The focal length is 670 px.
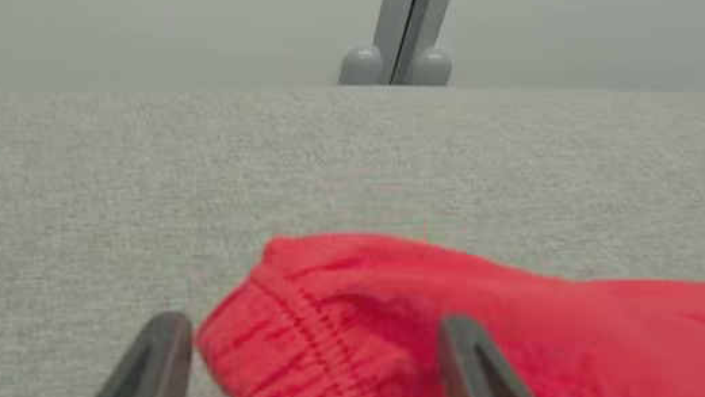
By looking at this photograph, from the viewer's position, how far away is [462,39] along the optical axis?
65.3 cm

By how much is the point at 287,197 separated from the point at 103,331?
0.086 meters

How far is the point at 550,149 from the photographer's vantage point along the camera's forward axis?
11.97 inches

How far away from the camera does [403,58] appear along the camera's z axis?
64.8cm

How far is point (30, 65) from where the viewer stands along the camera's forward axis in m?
0.553

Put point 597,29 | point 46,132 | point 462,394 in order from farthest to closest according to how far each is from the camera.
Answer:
point 597,29
point 46,132
point 462,394

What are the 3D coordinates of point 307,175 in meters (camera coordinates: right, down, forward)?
(-0.017, -0.008, 0.253)

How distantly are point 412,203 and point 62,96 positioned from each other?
0.148 m

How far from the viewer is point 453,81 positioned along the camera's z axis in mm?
678

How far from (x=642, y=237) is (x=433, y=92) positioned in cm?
12.3

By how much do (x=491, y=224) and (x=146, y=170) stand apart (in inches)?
4.97

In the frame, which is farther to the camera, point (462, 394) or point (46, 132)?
point (46, 132)

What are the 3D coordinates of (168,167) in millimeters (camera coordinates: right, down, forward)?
(-67, -11, 244)

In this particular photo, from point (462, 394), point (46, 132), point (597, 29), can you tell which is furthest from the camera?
point (597, 29)

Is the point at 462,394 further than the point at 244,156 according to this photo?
No

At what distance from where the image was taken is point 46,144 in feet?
0.803

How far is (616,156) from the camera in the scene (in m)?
0.310

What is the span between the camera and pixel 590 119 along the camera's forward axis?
0.342 meters

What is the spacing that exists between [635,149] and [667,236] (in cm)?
7.1

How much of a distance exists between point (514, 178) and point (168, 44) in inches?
15.30

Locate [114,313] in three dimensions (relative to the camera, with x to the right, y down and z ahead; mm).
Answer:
(-67, 32, 182)

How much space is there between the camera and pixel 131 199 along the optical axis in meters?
0.224
